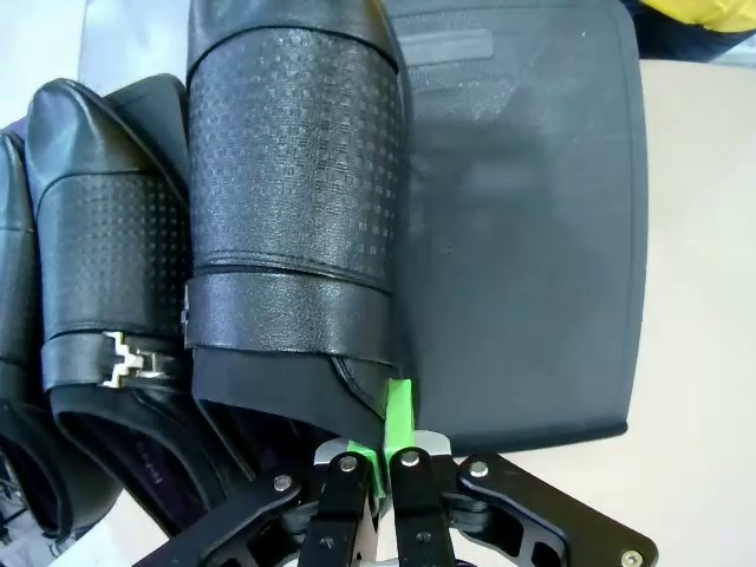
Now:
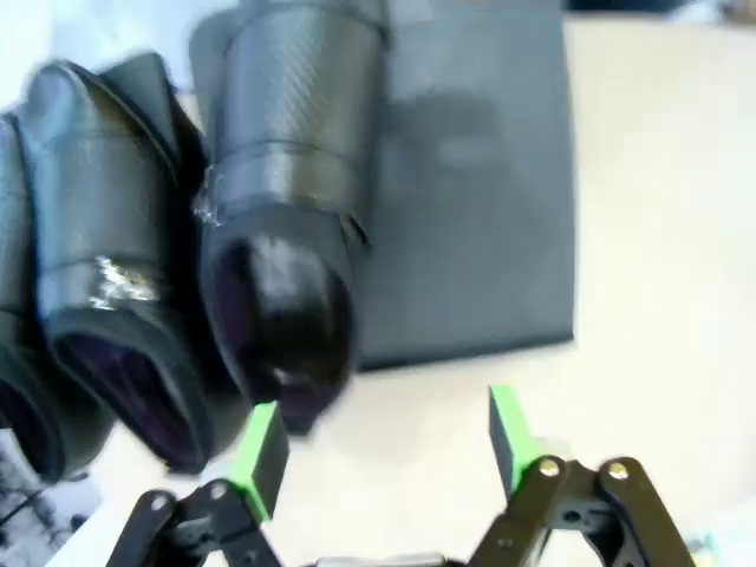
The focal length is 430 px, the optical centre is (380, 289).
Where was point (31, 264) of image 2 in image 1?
[36, 311]
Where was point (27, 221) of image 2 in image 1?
[32, 261]
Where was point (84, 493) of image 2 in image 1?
hidden
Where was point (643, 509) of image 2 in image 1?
on the gripper
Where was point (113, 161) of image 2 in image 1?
[125, 208]
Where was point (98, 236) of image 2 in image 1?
[106, 301]
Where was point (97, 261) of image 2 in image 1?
[104, 331]
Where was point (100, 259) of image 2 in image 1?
[108, 329]
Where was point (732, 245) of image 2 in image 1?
out of view
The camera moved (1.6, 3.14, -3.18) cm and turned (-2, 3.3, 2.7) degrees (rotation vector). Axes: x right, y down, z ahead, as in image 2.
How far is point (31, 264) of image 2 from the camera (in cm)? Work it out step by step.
Same point in image 1: (36, 311)
Lens distortion: too large to triangulate
Estimated depth ≈ 21.1 cm
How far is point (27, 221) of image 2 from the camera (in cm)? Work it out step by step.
Same point in image 1: (32, 261)
Lens distortion: too large to triangulate
Estimated depth ≈ 20.9 cm
